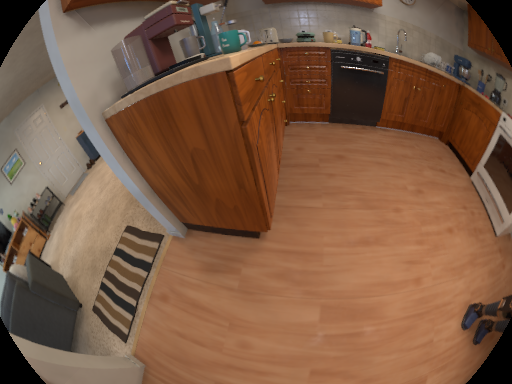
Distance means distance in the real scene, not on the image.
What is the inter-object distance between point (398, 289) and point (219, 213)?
3.551 ft

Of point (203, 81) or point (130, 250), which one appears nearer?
point (203, 81)

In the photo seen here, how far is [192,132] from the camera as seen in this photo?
485 mm

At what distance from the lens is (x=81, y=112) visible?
1.226ft

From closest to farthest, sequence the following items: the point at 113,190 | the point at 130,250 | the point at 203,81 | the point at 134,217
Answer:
the point at 203,81
the point at 130,250
the point at 134,217
the point at 113,190

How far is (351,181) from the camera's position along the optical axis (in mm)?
1145

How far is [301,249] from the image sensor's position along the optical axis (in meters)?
0.90

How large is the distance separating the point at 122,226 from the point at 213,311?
1191mm

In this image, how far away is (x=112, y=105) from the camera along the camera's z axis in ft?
1.47

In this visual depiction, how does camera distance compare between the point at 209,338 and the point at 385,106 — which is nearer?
the point at 209,338

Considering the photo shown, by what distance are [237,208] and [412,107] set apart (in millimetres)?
2112

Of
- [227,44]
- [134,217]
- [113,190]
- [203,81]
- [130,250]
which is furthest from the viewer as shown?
[113,190]

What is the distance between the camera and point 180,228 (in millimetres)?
1048

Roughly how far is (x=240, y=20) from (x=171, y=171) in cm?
206.7

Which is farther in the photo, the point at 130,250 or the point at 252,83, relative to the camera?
the point at 130,250

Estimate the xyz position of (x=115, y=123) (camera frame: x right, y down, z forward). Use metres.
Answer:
(-0.562, -0.274, 0.485)

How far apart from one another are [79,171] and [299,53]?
4.74m

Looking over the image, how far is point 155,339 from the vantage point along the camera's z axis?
62.2cm

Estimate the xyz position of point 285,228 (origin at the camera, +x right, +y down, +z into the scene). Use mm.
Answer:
(178, 220, 1010)

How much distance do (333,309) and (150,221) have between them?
56.40 inches

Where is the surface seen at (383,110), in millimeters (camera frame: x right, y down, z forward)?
(1372, -877, 1340)

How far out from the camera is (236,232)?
98.6 cm

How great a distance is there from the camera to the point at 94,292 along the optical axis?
32.07 inches
